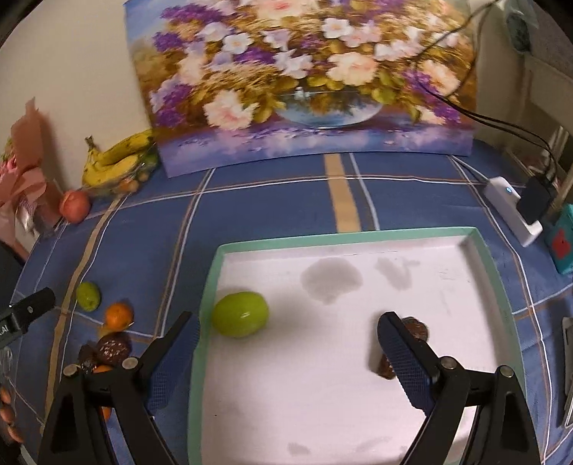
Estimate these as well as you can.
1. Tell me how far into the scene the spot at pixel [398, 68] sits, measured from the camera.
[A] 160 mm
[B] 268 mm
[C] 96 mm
B
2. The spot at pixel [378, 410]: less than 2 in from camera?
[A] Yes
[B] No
B
